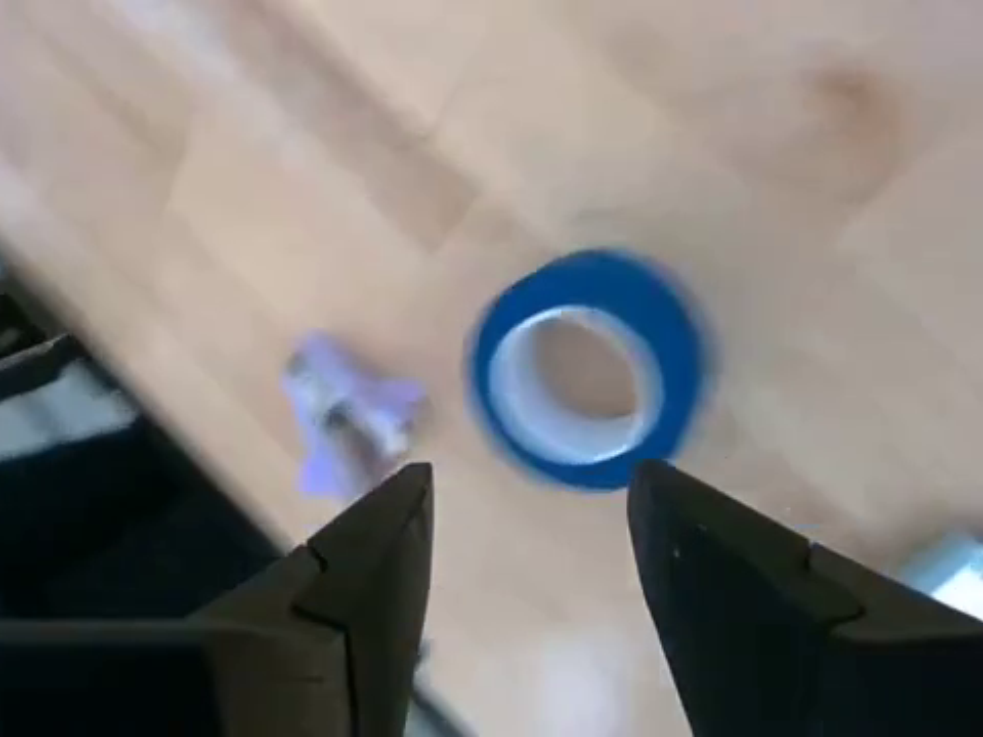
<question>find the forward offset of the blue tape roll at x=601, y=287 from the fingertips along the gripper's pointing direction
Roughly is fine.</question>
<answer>Roughly 0.07 m.</answer>
